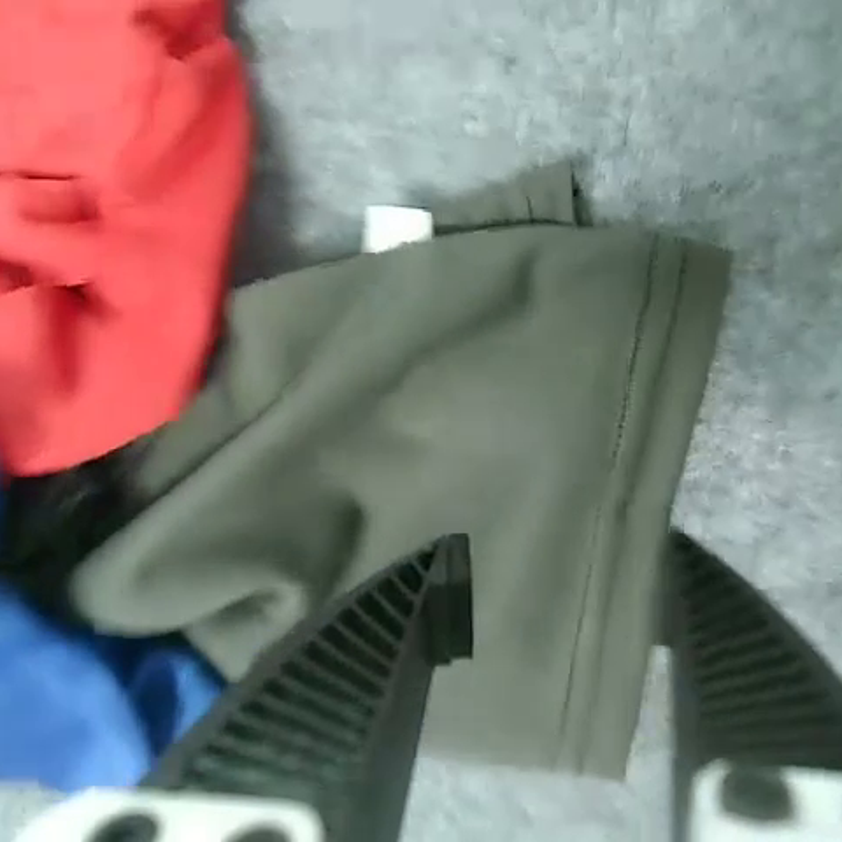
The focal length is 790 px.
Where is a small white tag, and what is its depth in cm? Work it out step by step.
Location: (395, 227)
Opposite edges: (363, 228), (432, 228)
Span in pixels = 432 - 363 = 69 px
Actual span ≈ 1.7 cm
Distance from the camera = focal length · actual span / span in pixels = 790 · 1.7 / 69 = 19.5 cm
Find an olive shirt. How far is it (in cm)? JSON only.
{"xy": [462, 404], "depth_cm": 19.5}
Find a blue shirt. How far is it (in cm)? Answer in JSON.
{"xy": [27, 704], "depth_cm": 19.6}
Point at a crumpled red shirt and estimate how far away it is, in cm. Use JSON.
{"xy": [97, 193], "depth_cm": 18.1}
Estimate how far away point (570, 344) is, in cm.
19.2
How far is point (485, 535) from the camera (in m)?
0.201
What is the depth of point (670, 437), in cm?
19.5
